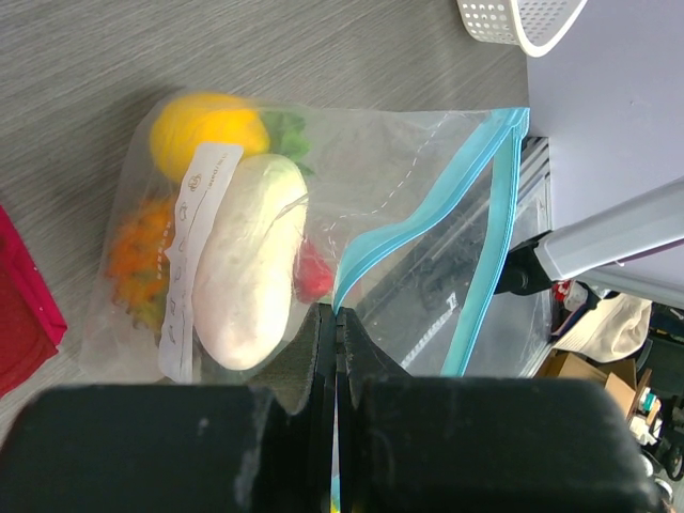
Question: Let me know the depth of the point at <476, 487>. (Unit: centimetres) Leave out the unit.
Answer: 2.9

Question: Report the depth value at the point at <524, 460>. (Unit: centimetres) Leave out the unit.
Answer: 3.0

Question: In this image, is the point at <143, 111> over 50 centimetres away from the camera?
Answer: no

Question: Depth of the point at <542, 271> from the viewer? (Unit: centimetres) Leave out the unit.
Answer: 52.8

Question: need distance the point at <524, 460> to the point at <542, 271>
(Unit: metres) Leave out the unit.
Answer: 0.552

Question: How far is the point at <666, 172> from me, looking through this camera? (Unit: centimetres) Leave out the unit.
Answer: 66.8

